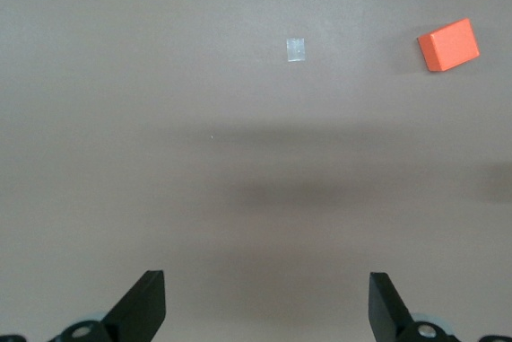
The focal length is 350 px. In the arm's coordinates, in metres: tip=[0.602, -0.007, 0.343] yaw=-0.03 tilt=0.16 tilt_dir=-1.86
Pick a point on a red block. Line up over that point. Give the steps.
Red block: at (449, 46)
Where the gripper would land: (291, 133)
Gap right in the picture ~ 0.205 m
Gap up in the picture ~ 0.116 m
Picture right, in the arm's axes = (cos(yaw), sin(yaw)) = (cos(-0.03), sin(-0.03)) = (1.000, -0.030)
Picture up, in the arm's axes = (-sin(yaw), cos(yaw)) = (0.030, 1.000)
Move = gap right * picture right + gap up * picture up = 0.205 * (1.000, -0.030) + 0.116 * (0.030, 1.000) = (0.208, 0.110) m
Target = tip + move = (0.602, -0.007) + (0.208, 0.110) = (0.810, 0.103) m
Distance to move = sqrt(0.208**2 + 0.110**2) = 0.235 m
Lined up before moving (within 0.02 m)? 0.235 >= 0.02, so no
